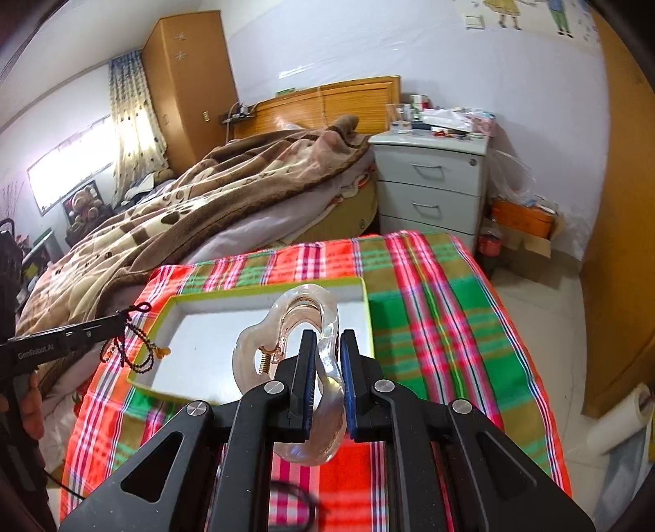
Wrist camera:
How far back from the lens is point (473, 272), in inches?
I'd estimate 11.7 in.

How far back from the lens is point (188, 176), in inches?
I'd estimate 45.3 in.

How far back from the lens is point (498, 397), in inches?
I'd estimate 6.7 in.

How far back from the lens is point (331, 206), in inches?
I'd estimate 31.4 in.

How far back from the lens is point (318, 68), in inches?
I'd estimate 45.9 in.

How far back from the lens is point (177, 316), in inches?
I'd estimate 12.7 in.

